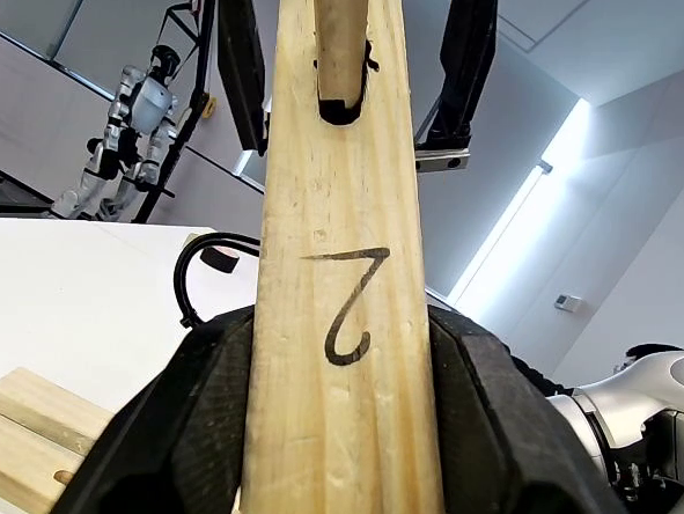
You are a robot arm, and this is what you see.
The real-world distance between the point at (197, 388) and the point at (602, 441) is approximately 28.1 cm.
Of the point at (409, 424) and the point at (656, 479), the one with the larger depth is the point at (656, 479).
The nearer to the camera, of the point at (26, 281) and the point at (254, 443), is the point at (254, 443).
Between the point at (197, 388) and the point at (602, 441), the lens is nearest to the point at (197, 388).
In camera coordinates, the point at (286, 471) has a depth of 6.8 cm.
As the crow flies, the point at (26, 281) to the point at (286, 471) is 55.0 cm.
